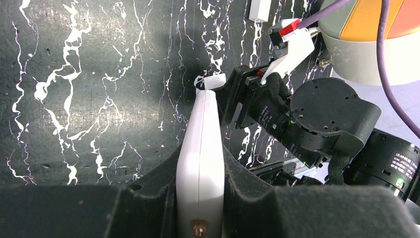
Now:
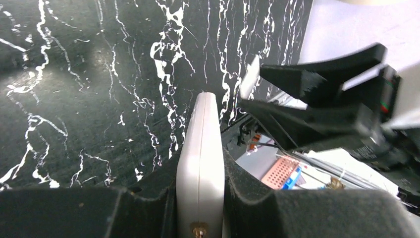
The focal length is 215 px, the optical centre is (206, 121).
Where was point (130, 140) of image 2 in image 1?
[162, 145]
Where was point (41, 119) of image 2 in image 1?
[112, 103]
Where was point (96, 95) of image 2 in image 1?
[151, 99]
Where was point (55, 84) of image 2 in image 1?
[129, 82]
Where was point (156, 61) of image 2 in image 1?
[197, 89]
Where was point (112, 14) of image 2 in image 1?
[177, 49]
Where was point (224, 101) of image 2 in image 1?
[244, 143]
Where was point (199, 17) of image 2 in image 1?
[233, 67]
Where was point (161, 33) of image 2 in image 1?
[204, 71]
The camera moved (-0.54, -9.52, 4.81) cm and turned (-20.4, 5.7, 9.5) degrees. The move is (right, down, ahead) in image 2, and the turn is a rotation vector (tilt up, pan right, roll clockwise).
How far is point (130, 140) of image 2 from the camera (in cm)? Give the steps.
Match in image 1: (162, 145)
Lens distortion: small
Without the rotation = (162, 145) rotated by (20.4, -5.7, -9.5) degrees = (136, 76)
Disparity in y = 76 − 140 = -64 px
Pixels from centre = 76 − 121 = -45 px
Depth = (focal length × move down − pixels from centre × move ahead) / disparity = (215 × (-9.52) − (-45) × 4.81) / (-64) = (-2046.8 − (-216.45)) / (-64) = -1830.35 / (-64) = 28.6 cm
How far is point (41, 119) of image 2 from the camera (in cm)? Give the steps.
Match in image 1: (112, 103)
Lens distortion: small
Without the rotation = (112, 103) rotated by (20.4, -5.7, -9.5) degrees = (66, 38)
Disparity in y = 38 − 119 = -81 px
Pixels from centre = 38 − 121 = -83 px
Depth = (focal length × move down − pixels from centre × move ahead) / disparity = (215 × (-9.52) − (-83) × 4.81) / (-81) = (-2046.8 − (-399.23)) / (-81) = -1647.57 / (-81) = 20.3 cm
